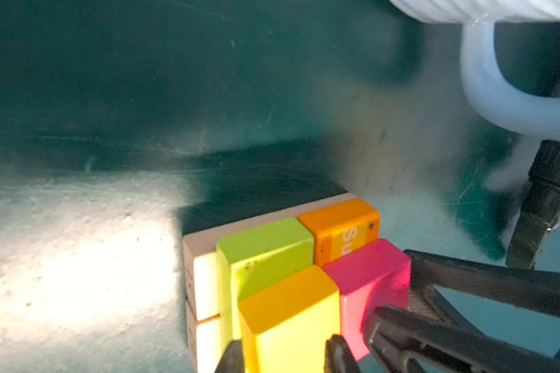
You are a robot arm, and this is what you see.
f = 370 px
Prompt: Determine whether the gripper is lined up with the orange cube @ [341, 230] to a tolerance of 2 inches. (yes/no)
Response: Yes

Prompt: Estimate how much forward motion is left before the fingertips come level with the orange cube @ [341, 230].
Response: 4.4 centimetres

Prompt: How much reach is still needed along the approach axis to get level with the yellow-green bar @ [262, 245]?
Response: 3.3 centimetres

